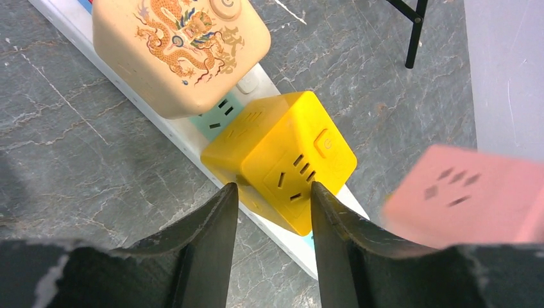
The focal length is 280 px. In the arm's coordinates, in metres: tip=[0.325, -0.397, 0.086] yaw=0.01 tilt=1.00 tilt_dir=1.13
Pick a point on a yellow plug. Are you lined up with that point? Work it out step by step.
Yellow plug: pixel (283, 161)
Spot straight below the gripper: (272, 189)
Error right in the image ≈ -0.002 m
Error up in the image ≈ 0.015 m
Image right, in the arm's axes = (cos(yaw), sin(yaw)) = (cos(0.01), sin(0.01)) = (1.000, 0.010)
Image up, in the arm's axes = (-sin(yaw), cos(yaw)) = (-0.010, 1.000)
Move = error right × image right + error up × image up = -0.002 × (1.000, 0.010) + 0.015 × (-0.010, 1.000) = (-0.002, 0.015) m
Target = tip + move = (0.325, -0.397) + (-0.002, 0.015) = (0.323, -0.382) m
Distance to move = √((-0.002)² + 0.015²) = 0.015 m
Lined up (within 0.02 m)? 0.015 < 0.02, so yes
